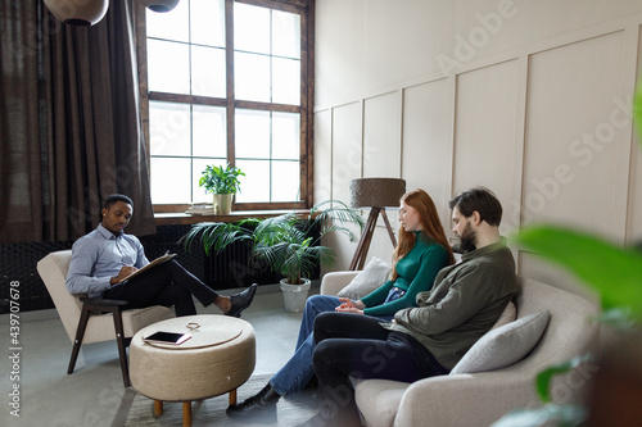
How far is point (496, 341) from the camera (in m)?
1.673
